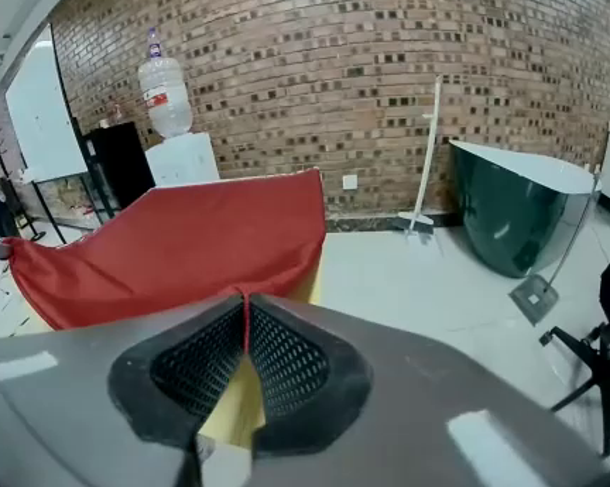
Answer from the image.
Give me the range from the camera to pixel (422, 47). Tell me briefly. Looks like 84.5 cm.
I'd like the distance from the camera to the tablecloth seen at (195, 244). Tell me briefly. About 37.3 cm from the camera.
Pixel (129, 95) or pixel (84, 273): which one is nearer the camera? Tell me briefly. That's pixel (84, 273).
